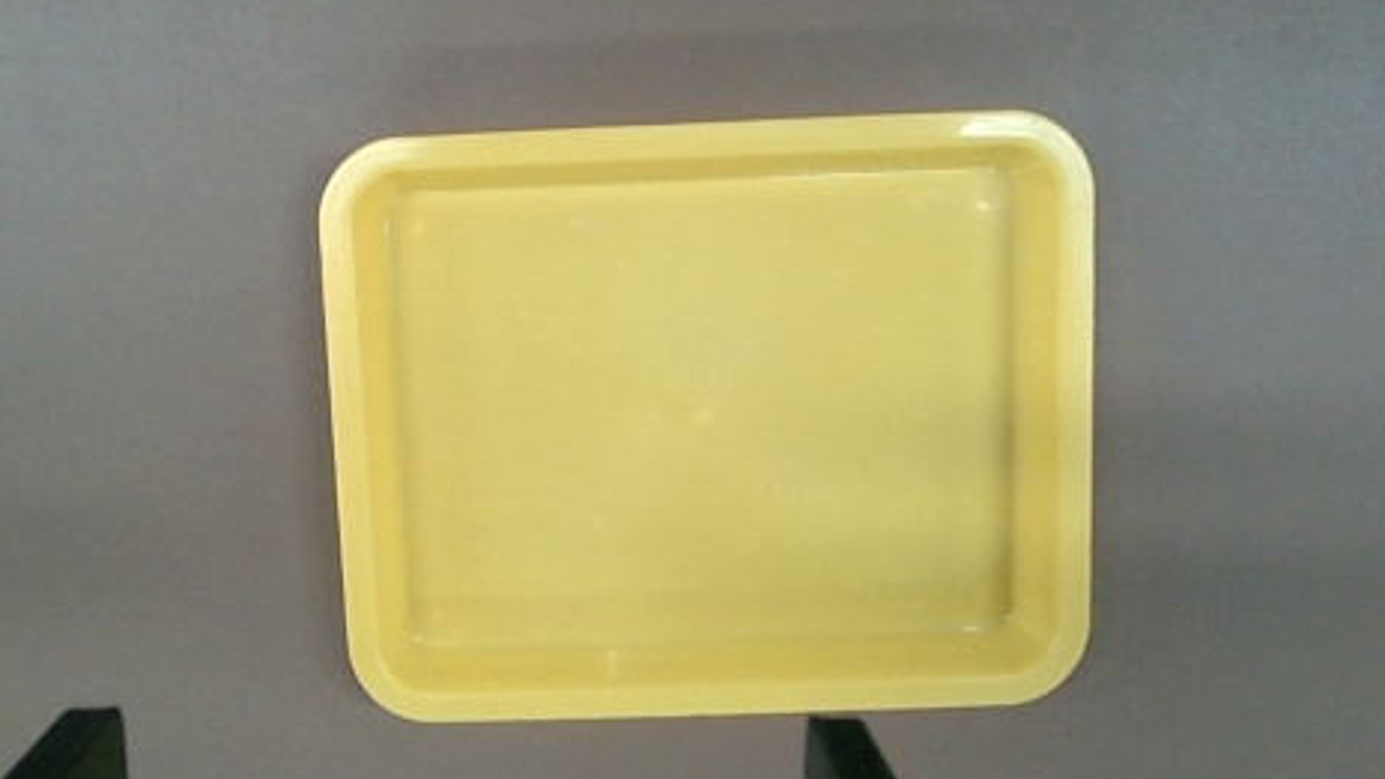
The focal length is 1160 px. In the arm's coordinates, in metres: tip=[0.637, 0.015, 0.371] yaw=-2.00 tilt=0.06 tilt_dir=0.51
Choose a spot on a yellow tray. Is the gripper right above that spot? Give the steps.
Yellow tray: pixel (714, 404)
Where the gripper would land: (558, 383)
Gap right in the picture ≈ 0.072 m
Gap up in the picture ≈ -0.010 m
Picture right, in the arm's axes = (cos(yaw), sin(yaw)) = (cos(-2.00), sin(-2.00)) = (-0.416, -0.909)
Picture up, in the arm's axes = (-sin(yaw), cos(yaw)) = (0.909, -0.416)
Move = gap right * picture right + gap up * picture up = 0.072 * (-0.416, -0.909) + (-0.010) * (0.909, -0.416) = (-0.039, -0.061) m
Target = tip + move = (0.637, 0.015) + (-0.039, -0.061) = (0.598, -0.046) m
Length of the move = sqrt((-0.039)^2 + (-0.061)^2) = 0.072 m
Lined up (within 0.02 m)? 0.072 >= 0.02, so no
